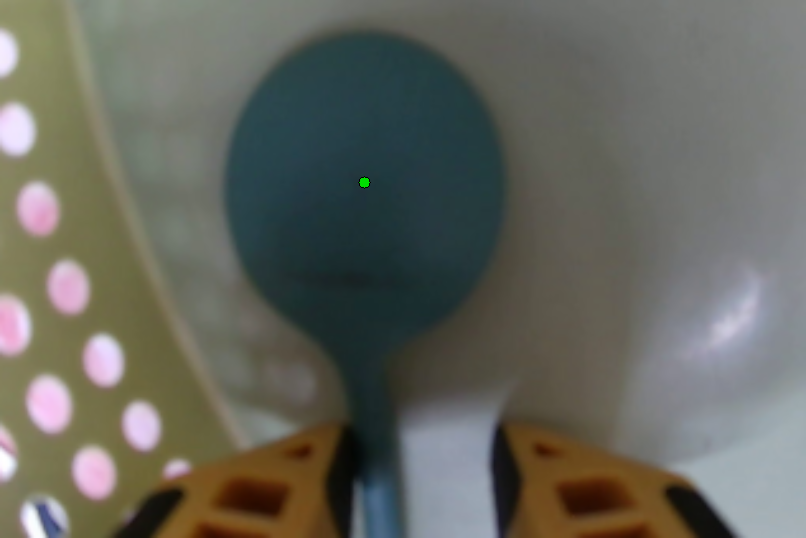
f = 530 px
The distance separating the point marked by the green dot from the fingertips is 5.4 centimetres.
